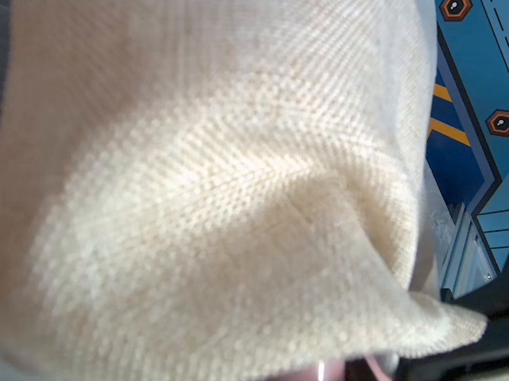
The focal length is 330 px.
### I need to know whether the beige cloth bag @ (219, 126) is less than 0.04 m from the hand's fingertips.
no

